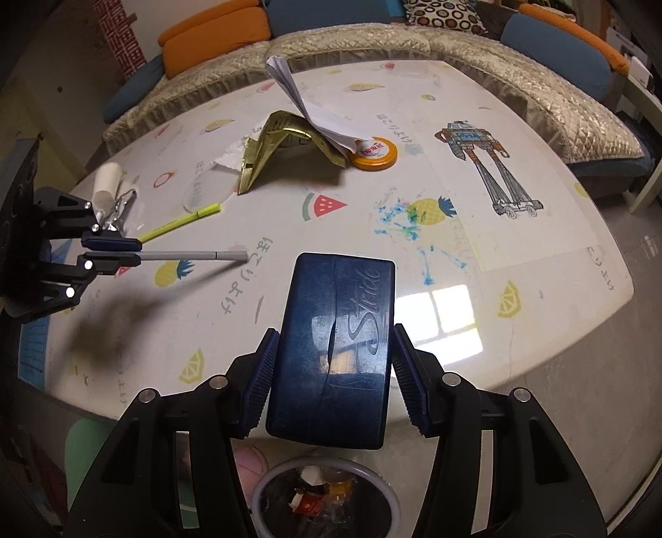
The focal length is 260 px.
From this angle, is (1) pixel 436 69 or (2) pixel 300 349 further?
(1) pixel 436 69

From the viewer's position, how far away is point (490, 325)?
17.8cm

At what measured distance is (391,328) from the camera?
109 mm

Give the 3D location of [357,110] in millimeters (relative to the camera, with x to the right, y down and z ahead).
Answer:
(36, -250, 341)

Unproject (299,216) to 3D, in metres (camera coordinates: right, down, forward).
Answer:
(-0.036, -0.054, 0.253)

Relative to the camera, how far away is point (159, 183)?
0.34 m

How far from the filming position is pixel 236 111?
411 millimetres

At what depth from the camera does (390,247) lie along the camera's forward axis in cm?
22.3

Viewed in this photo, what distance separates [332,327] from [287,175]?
23.3 cm

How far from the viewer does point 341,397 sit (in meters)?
0.09

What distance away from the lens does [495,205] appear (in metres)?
0.23

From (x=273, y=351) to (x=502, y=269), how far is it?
0.21 metres

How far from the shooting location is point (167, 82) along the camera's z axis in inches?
38.37

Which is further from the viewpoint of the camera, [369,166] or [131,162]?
[131,162]

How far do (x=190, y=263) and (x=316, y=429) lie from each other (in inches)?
9.04

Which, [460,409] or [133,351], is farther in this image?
[133,351]

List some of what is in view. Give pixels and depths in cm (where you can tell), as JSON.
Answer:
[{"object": "trash bin", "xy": [265, 488]}, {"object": "quilted sofa", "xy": [455, 54]}, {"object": "dark blue Stride gum box", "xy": [335, 352], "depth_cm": 10.3}, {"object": "white paper cup", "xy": [106, 186]}]

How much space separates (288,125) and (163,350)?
25.9 centimetres
